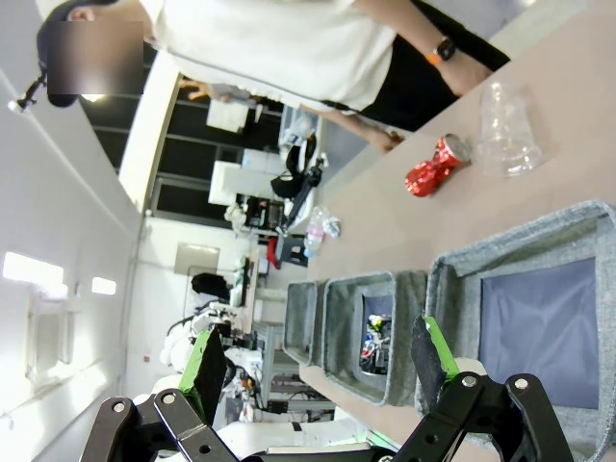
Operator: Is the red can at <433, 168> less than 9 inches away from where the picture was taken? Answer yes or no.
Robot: No.
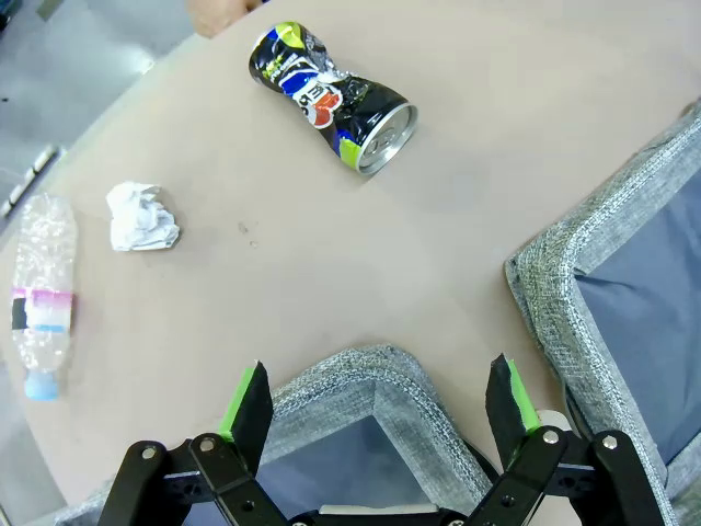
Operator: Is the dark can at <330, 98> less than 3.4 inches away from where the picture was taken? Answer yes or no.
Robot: No.
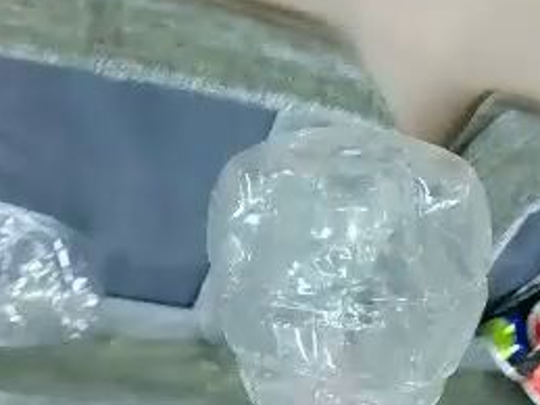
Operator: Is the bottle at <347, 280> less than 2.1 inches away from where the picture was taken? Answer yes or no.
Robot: No.
